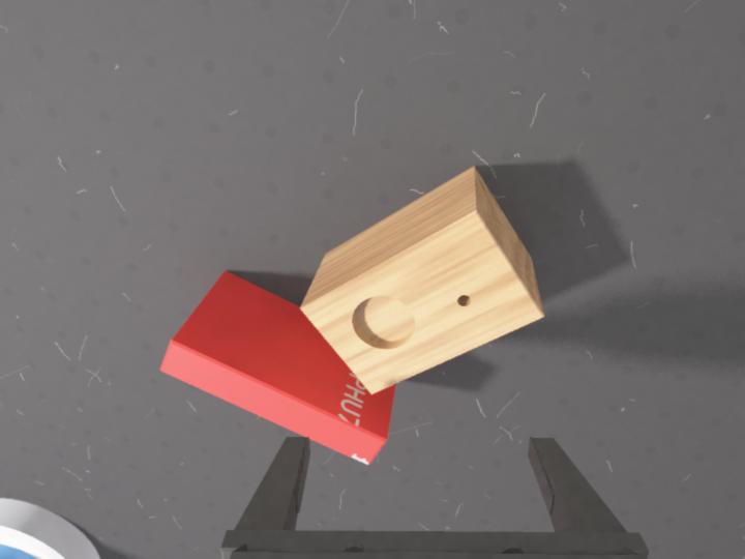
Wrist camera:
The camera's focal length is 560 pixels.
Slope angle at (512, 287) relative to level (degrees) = 0
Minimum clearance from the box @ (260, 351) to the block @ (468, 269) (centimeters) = 0.8
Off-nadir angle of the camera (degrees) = 31
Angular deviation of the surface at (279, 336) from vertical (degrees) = 0
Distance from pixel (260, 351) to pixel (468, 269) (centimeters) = 8.2
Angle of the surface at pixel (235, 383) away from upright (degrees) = 90
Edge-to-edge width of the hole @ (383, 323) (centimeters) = 2.1
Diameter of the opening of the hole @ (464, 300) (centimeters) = 0.4
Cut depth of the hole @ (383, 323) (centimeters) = 0.5
